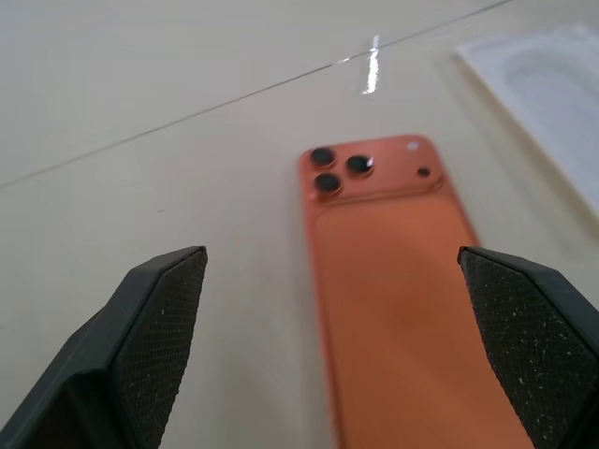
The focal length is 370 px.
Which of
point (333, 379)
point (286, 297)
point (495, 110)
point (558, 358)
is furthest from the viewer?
point (495, 110)

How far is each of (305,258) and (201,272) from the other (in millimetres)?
82

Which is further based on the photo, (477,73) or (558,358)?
(477,73)

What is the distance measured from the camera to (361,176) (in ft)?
0.64

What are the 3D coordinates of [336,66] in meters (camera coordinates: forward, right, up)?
(0.273, 0.027, 0.120)

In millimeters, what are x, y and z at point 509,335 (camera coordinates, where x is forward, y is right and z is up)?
(79, 45, -23)

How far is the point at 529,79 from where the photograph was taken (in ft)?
0.78

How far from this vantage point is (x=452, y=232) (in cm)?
16.8

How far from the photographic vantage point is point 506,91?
0.23m

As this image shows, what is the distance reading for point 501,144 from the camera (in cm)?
20.9

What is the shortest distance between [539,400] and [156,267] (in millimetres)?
79

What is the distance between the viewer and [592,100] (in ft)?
0.72

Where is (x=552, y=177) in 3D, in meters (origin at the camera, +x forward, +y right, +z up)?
(0.191, 0.132, 0.027)

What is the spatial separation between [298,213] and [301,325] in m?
0.07

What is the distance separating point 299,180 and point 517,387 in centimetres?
15.0

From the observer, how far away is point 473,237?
0.17 metres

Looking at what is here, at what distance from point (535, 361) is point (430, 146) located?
15.1 centimetres

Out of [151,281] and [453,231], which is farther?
[453,231]

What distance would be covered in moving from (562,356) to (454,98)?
0.695 feet

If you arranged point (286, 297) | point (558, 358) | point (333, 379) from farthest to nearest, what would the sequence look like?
point (286, 297) → point (333, 379) → point (558, 358)

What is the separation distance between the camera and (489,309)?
8.8 cm

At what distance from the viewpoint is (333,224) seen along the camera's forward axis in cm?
17.8
